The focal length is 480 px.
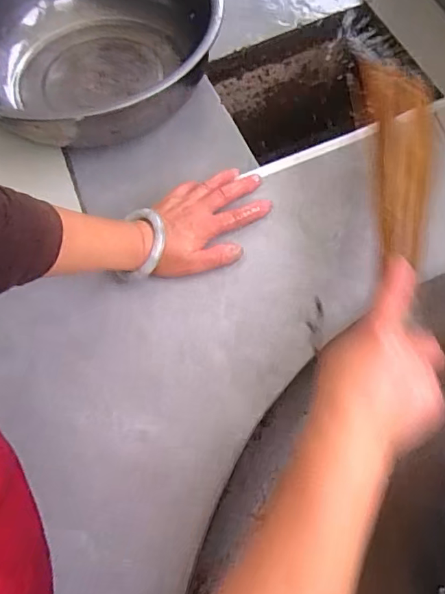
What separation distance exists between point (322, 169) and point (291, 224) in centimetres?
8.1

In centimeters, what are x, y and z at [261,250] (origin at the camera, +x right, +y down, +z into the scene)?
(4.5, -5.2, 51.6)

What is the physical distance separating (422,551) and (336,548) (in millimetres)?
364

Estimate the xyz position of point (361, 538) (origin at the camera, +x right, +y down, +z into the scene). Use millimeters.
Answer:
(80, 136, 269)

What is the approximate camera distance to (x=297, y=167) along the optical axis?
55.0cm

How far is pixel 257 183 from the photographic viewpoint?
539 millimetres

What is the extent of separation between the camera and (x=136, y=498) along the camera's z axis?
0.446 m

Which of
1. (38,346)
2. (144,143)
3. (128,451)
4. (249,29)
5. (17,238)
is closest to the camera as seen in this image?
(17,238)

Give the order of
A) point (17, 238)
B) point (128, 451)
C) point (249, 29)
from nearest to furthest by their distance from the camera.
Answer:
point (17, 238), point (128, 451), point (249, 29)

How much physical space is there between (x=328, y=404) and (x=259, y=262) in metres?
0.233

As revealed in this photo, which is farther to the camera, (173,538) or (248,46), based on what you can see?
(248,46)

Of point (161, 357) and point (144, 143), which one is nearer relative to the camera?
point (161, 357)

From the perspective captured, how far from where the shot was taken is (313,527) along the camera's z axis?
27.2 centimetres

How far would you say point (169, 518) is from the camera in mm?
432

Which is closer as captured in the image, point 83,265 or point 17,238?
point 17,238

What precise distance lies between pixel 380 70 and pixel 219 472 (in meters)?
0.408

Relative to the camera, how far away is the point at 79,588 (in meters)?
0.422

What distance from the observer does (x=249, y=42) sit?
2.370 feet

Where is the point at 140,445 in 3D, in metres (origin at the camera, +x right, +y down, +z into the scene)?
(-0.071, 0.135, 0.463)

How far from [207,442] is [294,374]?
0.323 feet

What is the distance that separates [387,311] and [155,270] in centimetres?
25.5

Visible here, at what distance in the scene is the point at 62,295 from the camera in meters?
0.539

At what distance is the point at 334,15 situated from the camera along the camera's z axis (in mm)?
708
